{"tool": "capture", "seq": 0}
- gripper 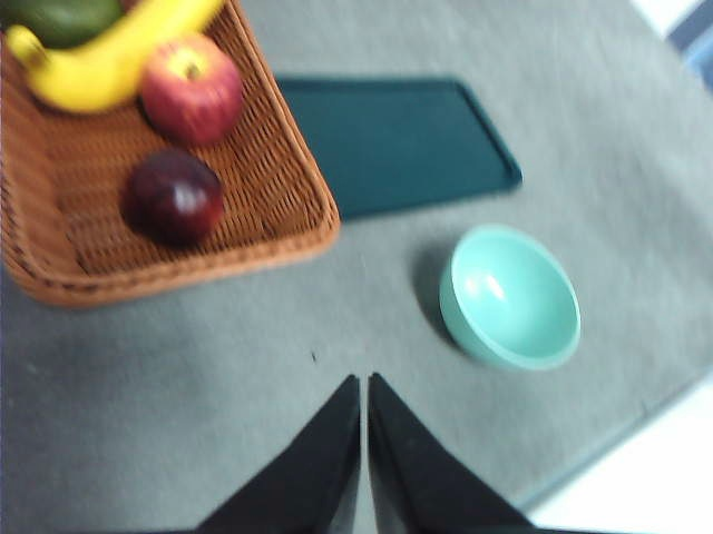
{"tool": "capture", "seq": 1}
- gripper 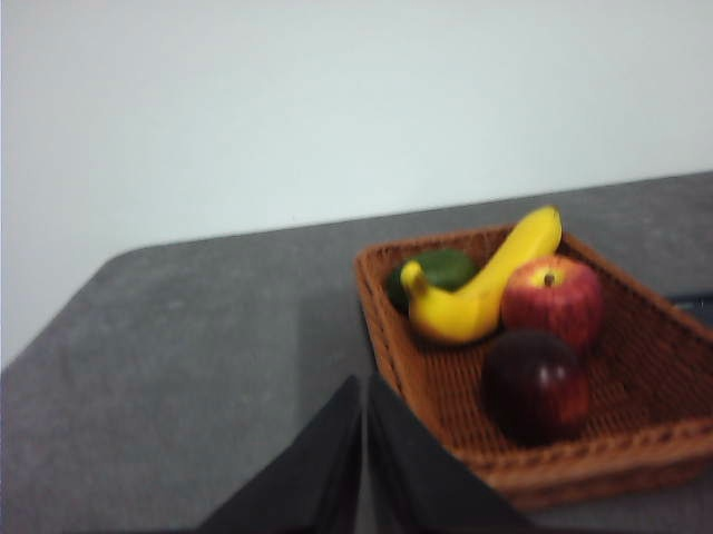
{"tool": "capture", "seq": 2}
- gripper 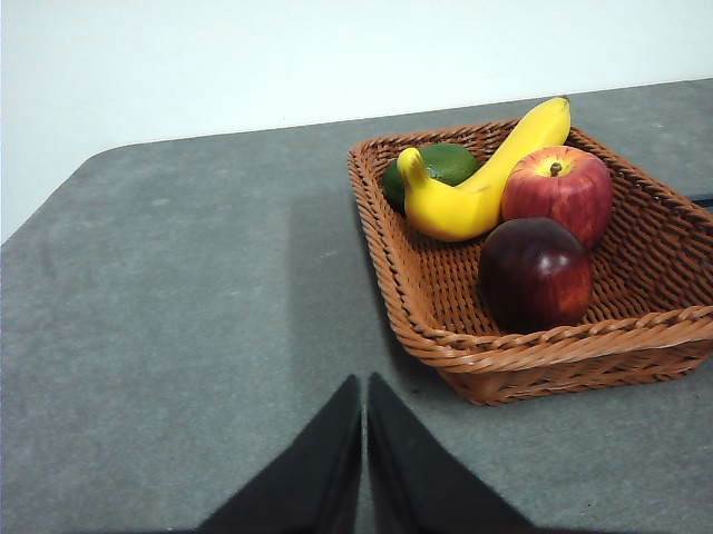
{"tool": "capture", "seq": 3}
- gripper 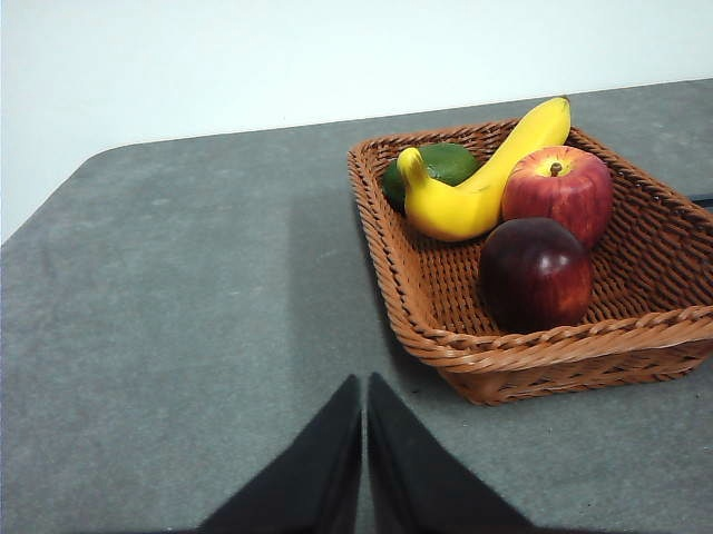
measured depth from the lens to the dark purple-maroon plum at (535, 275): 262mm
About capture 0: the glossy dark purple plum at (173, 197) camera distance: 308mm
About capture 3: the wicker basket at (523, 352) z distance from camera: 210mm
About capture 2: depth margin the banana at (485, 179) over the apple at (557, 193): 62mm
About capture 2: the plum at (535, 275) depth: 262mm
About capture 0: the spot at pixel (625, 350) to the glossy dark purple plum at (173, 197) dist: 437mm
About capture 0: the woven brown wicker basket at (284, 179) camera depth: 377mm
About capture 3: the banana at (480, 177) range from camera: 379mm
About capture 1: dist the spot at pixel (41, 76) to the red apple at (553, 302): 638mm
